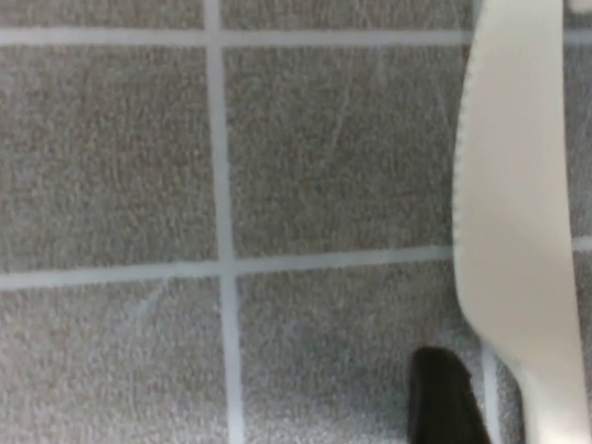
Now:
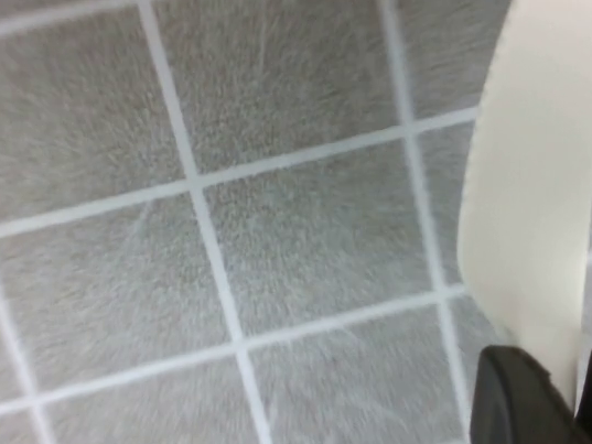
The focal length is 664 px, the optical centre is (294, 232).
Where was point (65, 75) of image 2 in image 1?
[97, 106]
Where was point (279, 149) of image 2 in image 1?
[337, 244]
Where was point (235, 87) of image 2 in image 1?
[300, 162]
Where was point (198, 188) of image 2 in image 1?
[231, 274]
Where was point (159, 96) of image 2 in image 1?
[208, 154]
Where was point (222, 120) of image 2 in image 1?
[276, 197]
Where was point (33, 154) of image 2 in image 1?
[31, 195]
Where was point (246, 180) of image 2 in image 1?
[290, 274]
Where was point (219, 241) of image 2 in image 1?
[241, 344]
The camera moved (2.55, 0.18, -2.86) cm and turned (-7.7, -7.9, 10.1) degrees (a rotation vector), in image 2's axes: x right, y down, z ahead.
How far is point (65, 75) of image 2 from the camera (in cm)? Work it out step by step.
Same point in image 1: (97, 106)
Lens distortion: small
With the camera's turn undone = (97, 106) rotated by (7.7, 7.9, -10.1) degrees = (162, 46)
Parallax in x = 162 − 65 = 97 px
Pixels from centre = 162 − 294 = -132 px
Depth = (focal length × move right − pixels from centre × move ahead) / parallax = (664 × 2.55 − (-132) × (-2.86)) / 97 = (1693.2 − 377.52) / 97 = 1315.68 / 97 = 13.6 cm
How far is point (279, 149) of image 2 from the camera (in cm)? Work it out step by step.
Same point in image 1: (337, 244)
Lens distortion: small
With the camera's turn undone = (337, 244) rotated by (7.7, 7.9, -10.1) degrees = (424, 138)
Parallax in x = 424 − 279 = 145 px
Pixels from centre = 424 − 294 = 130 px
Depth = (focal length × move right − pixels from centre × move ahead) / parallax = (664 × 2.55 − 130 × (-2.86)) / 145 = (1693.2 − (-371.8)) / 145 = 2065 / 145 = 14.2 cm
